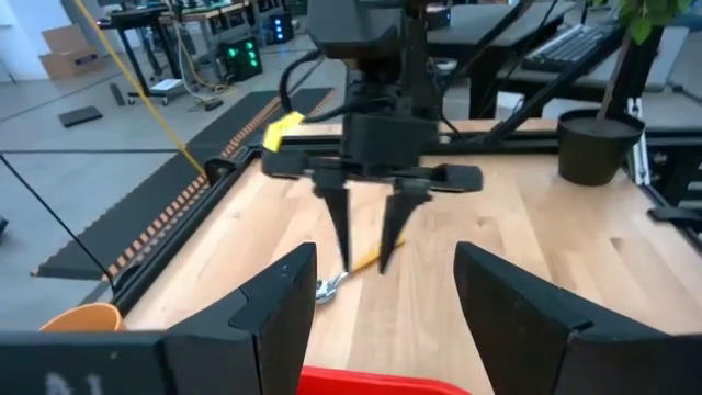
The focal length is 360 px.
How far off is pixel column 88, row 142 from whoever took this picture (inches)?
138.9 in.
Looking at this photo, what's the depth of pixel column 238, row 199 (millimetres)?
683 mm.
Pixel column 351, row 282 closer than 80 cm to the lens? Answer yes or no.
Yes.
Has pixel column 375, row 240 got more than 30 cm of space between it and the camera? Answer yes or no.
Yes.
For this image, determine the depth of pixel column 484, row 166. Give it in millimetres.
691 mm.
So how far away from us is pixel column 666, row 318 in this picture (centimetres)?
38.3 cm.
